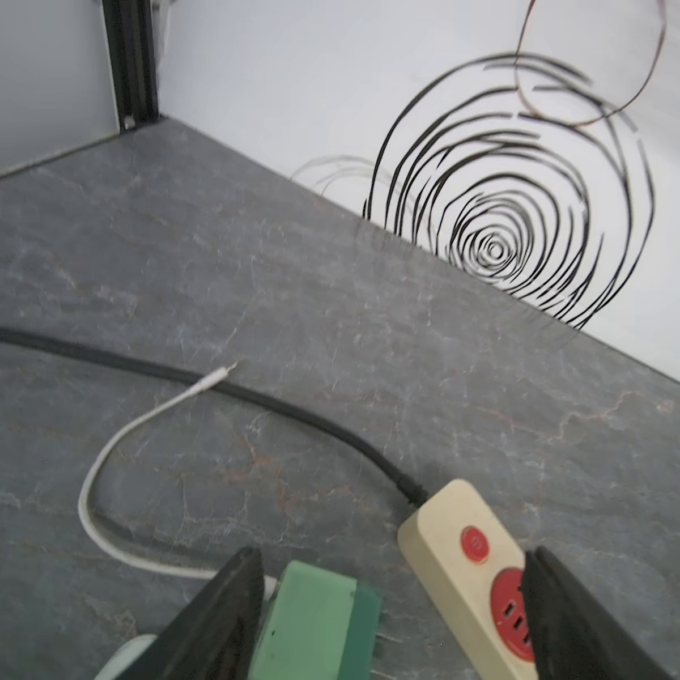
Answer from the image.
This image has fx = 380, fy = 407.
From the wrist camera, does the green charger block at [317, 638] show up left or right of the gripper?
left
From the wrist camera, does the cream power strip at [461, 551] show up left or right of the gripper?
right
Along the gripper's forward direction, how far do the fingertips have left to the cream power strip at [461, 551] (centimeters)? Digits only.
6.8
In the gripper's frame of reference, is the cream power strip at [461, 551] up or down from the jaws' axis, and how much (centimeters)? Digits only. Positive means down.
9.1
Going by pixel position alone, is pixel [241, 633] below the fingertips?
yes
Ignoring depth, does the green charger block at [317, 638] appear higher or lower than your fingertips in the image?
lower
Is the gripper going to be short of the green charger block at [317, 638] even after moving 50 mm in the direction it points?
no
